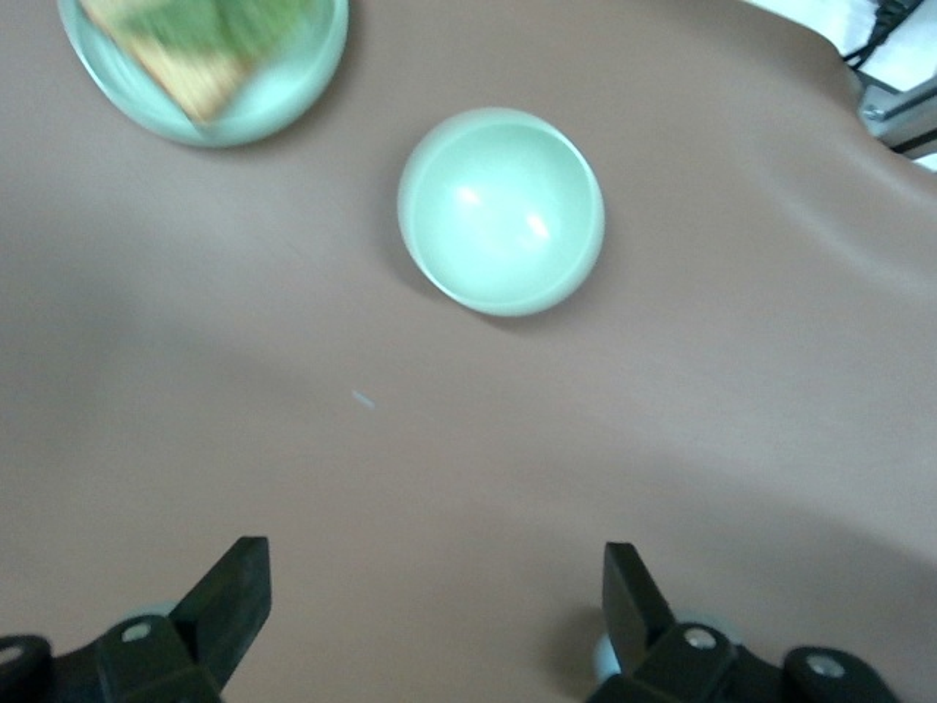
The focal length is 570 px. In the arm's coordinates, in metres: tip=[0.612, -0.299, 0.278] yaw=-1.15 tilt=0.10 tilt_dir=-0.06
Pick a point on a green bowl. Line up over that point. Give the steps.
Green bowl: pixel (501, 213)
Spot straight below the gripper: (444, 438)
Error right in the picture ≈ 0.047 m
Error up in the picture ≈ 0.171 m
Picture right, in the arm's axes = (cos(yaw), sin(yaw)) = (cos(-1.15), sin(-1.15)) = (0.408, -0.913)
Picture up, in the arm's axes = (-sin(yaw), cos(yaw)) = (0.913, 0.408)
Move = error right * picture right + error up * picture up = 0.047 * (0.408, -0.913) + 0.171 * (0.913, 0.408) = (0.175, 0.027) m
Target = tip + move = (0.612, -0.299) + (0.175, 0.027) = (0.787, -0.272) m
Distance to move = sqrt(0.175^2 + 0.027^2) = 0.177 m
Already lined up (within 0.02 m)? 0.177 >= 0.02, so no
